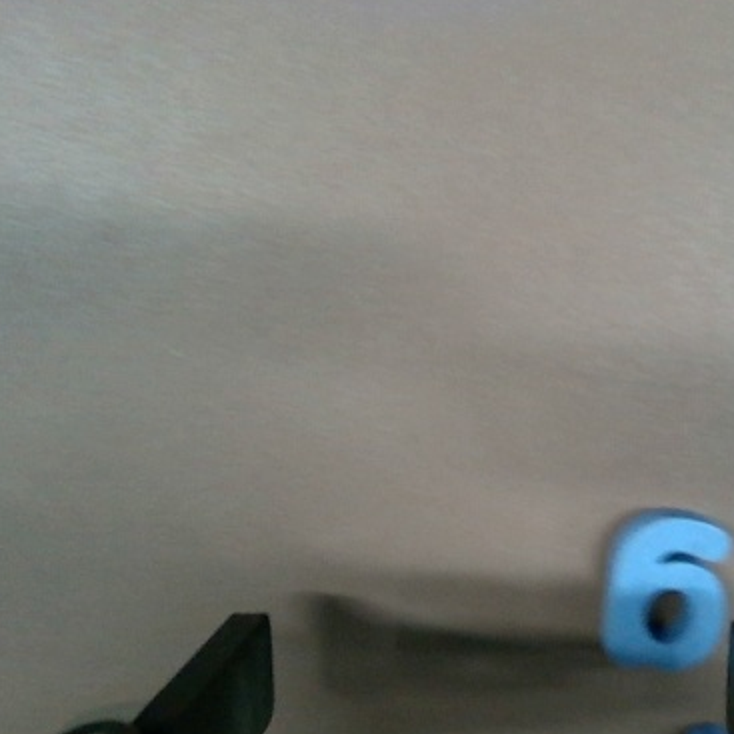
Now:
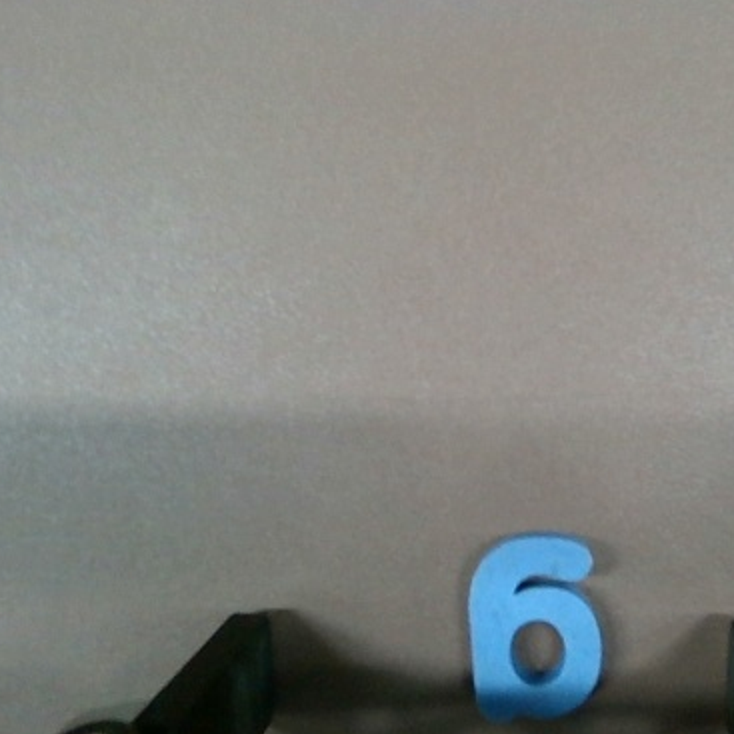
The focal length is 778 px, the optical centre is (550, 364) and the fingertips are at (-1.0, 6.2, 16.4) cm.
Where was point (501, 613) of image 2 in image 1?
[640, 580]
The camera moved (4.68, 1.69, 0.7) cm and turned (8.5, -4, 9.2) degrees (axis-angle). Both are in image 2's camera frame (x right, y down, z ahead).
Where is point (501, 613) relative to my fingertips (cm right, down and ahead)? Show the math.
In image 1: (640, 580)
Lens distortion: small
With the camera's turn undone = (640, 580) rotated by (-8.5, 4, -9.2) degrees = (747, 691)
Shift in x = 747 - 501 = 246 px
Pixels from centre = 747 - 550 = 197 px
Depth = (focal length * move right - pixels from centre * move ahead) / shift = (778 * 4.68 - 197 * 0.7) / 246 = (3641.04 - 137.9) / 246 = 3503.14 / 246 = 14.2 cm
Right of the camera = (x - centre x) * depth / focal length = (501 - 550) * 14.2 / 778 = -0.9 cm
Down from the camera = (y - centre y) * depth / focal length = (613 - 364) * 14.2 / 778 = 4.5 cm
Offset = (right, down, depth) - fingertips = (-0.9, 4.5, 14.2) - (-1.0, 6.2, 16.4) = (0.1, -1.7, -2.2) cm
Is that point where the fingertips would close? no
